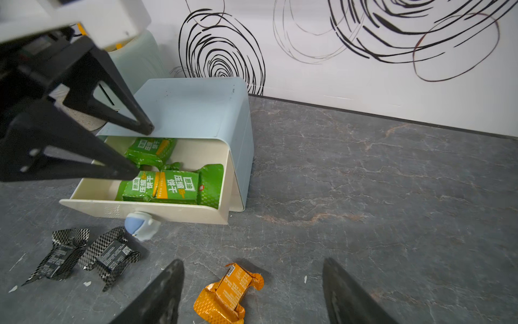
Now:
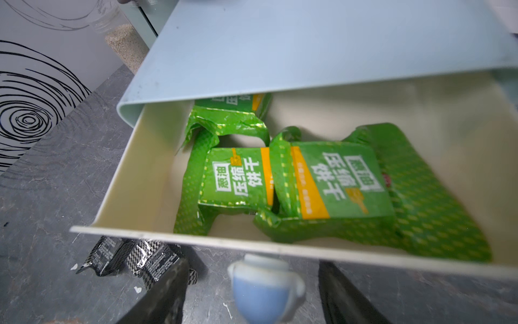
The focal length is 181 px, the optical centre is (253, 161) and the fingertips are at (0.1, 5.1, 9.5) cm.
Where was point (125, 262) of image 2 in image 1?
[74, 268]
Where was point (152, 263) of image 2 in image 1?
[103, 255]
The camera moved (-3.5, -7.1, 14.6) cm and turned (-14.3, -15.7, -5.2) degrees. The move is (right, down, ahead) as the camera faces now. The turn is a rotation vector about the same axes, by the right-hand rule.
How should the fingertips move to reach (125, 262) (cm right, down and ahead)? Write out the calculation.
Match in image 1: (74, 268)
Lens distortion: small
With the camera's turn undone = (74, 268) rotated by (14.3, 15.7, 5.2) degrees = (158, 191)
Shift in y = 191 - 262 = -71 px
Pixels from centre = 191 - 161 = 30 px
Depth = (focal length * move down - pixels from centre * move ahead) / shift = (181 * (-7.1) - 30 * 14.6) / (-71) = (-1285.1 - 438) / (-71) = -1723.1 / (-71) = 24.3 cm
Right of the camera: about -17.2 cm
Down from the camera: about 12.7 cm
From the fingertips = (right, down, depth) - fingertips = (-17.2, 12.7, 24.3) - (0.1, 5.1, 9.5) = (-17.3, 7.6, 14.8) cm
Between the fingers? no
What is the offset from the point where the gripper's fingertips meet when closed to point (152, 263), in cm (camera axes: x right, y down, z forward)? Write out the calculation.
Match in image 1: (103, 255)
Lens distortion: small
With the camera's turn undone = (103, 255) rotated by (14.3, 15.7, 5.2) degrees = (176, 185)
Shift in y = 185 - 263 = -78 px
Pixels from centre = 185 - 161 = 24 px
Depth = (focal length * move down - pixels from centre * move ahead) / shift = (181 * (-7.1) - 24 * 14.6) / (-78) = (-1285.1 - 350.4) / (-78) = -1635.5 / (-78) = 21.0 cm
Right of the camera: about -11.8 cm
Down from the camera: about 11.0 cm
From the fingertips = (right, down, depth) - fingertips = (-11.8, 11.0, 21.0) - (0.1, 5.1, 9.5) = (-11.9, 5.9, 11.5) cm
Between the fingers? no
